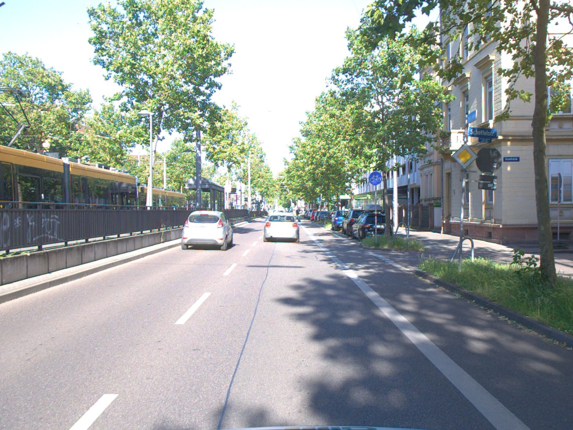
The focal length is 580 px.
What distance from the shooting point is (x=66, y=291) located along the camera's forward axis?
10.6 m

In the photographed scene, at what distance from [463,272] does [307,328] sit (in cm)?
570

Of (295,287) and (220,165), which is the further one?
(220,165)

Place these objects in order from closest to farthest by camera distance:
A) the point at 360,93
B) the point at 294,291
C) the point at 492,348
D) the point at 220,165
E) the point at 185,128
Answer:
the point at 492,348, the point at 294,291, the point at 360,93, the point at 185,128, the point at 220,165

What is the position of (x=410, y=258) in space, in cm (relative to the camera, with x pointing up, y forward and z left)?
(-138, 1905, -410)

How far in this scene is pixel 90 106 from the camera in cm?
6291

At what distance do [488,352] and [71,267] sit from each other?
10.0 metres

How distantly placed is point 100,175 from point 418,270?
59.6 ft

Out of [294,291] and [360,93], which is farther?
[360,93]

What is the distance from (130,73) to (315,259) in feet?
36.8

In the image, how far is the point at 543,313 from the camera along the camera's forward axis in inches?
310

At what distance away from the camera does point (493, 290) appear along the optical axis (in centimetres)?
1000

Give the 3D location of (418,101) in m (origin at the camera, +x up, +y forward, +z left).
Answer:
(4.67, 24.73, -5.69)

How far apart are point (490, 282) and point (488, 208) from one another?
60.4ft

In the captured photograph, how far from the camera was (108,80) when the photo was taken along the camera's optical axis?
24764 millimetres

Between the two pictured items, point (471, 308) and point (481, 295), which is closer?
point (471, 308)

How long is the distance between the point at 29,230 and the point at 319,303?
6098 mm

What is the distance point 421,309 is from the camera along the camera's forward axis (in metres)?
9.31

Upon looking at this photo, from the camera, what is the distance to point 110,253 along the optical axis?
1637 centimetres

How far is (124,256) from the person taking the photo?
54.5ft

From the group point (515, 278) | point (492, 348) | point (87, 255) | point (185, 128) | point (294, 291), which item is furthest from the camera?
point (185, 128)

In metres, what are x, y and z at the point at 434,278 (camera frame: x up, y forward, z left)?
(-1.39, 13.14, -3.39)

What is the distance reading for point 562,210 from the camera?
25824mm
